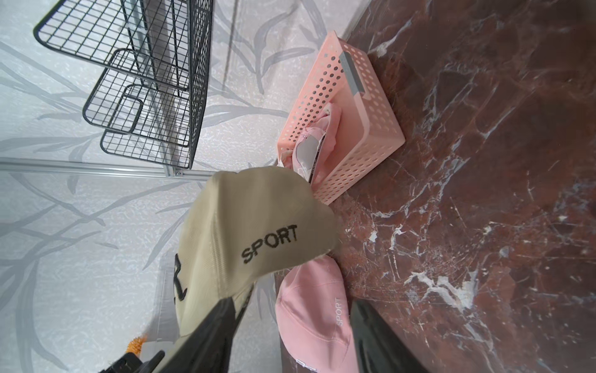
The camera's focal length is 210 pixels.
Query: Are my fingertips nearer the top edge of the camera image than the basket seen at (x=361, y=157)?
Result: No
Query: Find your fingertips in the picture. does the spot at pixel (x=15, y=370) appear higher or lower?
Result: Lower
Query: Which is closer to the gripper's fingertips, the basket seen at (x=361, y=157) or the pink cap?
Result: The basket
